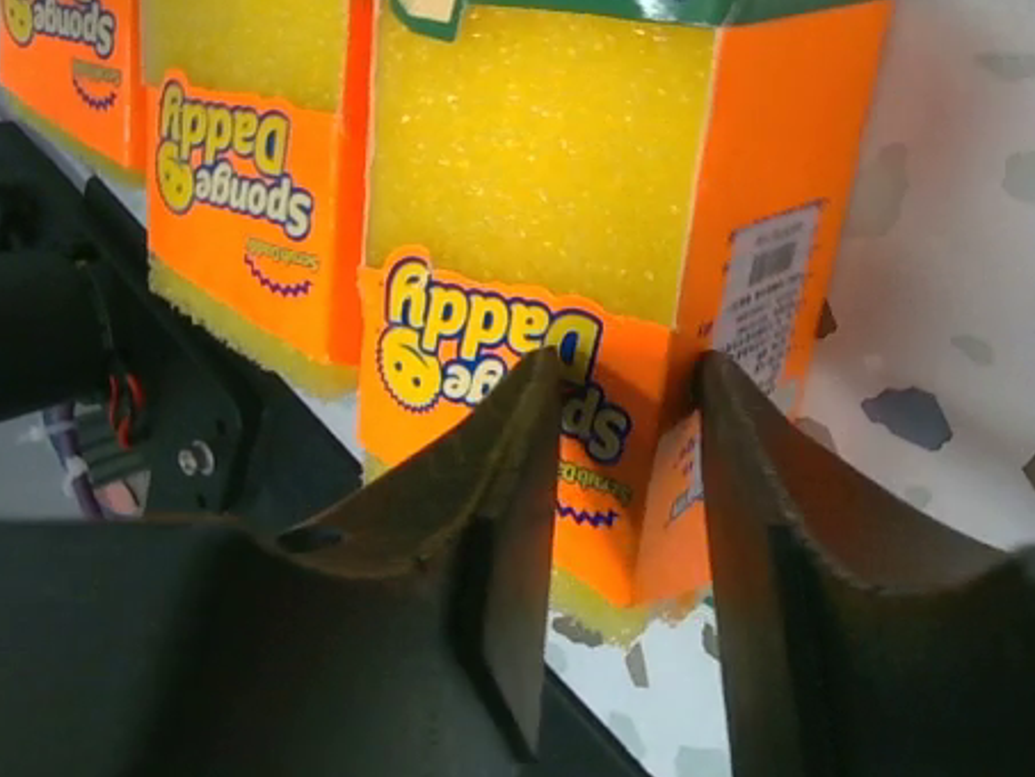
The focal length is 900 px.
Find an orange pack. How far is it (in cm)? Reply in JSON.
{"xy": [624, 69], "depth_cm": 12.9}
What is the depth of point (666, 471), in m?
0.145
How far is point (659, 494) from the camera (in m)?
0.146
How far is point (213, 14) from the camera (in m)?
0.180
